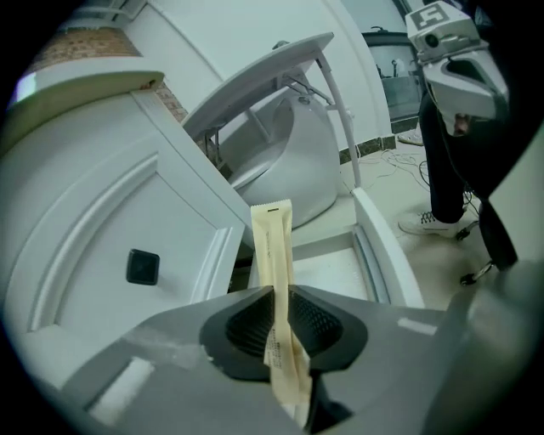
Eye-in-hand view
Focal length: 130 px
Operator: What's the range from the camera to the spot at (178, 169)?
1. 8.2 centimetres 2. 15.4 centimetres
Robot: 2.
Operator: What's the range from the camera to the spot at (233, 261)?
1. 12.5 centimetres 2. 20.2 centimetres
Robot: 2.
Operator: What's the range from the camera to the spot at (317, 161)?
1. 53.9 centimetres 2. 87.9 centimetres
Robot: 1.
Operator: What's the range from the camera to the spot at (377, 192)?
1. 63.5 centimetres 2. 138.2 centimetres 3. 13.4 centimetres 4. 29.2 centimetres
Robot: 1.
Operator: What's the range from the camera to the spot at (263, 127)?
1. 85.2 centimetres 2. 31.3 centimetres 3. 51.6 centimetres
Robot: 1.
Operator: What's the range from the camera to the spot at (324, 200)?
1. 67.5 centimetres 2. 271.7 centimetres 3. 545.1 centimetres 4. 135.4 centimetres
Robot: 1.
